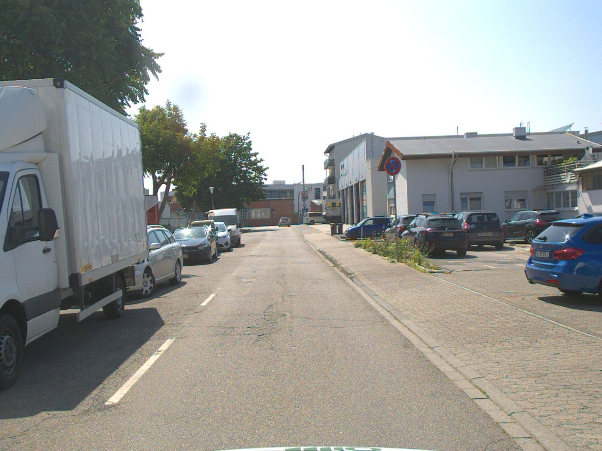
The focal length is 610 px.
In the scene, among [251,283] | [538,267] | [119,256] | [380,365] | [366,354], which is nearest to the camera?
[380,365]

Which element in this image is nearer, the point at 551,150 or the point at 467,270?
the point at 467,270

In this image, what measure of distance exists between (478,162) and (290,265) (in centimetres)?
2615

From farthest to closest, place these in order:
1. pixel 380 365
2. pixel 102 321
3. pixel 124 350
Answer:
pixel 102 321 > pixel 124 350 > pixel 380 365

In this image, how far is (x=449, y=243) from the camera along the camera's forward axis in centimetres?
2173

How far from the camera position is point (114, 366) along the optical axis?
6848 millimetres

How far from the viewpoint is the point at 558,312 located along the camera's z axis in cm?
930

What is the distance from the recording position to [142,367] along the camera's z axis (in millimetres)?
6683

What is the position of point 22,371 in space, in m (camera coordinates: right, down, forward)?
(-2.76, 1.39, 6.03)

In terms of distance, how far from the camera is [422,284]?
13.4 m

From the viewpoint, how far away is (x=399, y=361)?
671 centimetres

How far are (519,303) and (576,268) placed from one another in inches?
41.6

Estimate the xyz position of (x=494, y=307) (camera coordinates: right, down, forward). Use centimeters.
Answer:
(316, 128, 992)

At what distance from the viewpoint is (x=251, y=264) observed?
2168 centimetres

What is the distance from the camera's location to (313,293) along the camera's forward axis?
12.8 meters

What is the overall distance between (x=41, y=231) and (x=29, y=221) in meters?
0.19

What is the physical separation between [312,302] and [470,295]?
293 centimetres

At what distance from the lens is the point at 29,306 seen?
6.38 m

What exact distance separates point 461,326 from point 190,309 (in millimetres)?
4831

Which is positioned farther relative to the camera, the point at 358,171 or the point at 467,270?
the point at 358,171

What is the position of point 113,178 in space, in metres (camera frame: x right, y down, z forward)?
(-2.92, -0.70, 9.47)

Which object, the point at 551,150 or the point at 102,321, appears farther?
the point at 551,150

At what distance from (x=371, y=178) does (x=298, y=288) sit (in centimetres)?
4579
